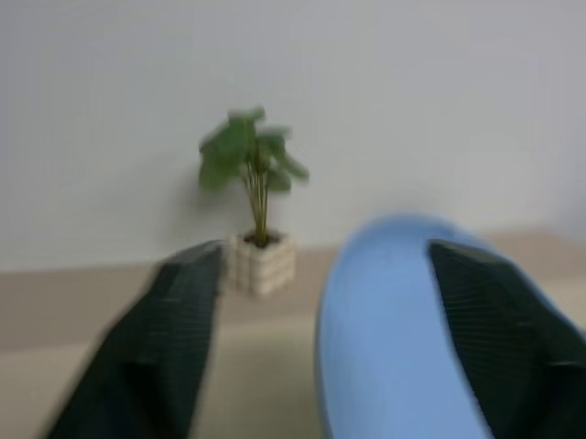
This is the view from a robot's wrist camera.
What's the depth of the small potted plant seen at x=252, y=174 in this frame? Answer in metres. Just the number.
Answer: 0.557
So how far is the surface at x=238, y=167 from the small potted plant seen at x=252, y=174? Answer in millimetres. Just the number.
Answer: 40
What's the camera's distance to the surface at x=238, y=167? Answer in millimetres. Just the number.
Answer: 521
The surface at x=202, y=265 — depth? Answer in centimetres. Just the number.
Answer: 8.1
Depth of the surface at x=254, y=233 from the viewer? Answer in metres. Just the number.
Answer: 0.597
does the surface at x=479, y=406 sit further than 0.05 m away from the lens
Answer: Yes.
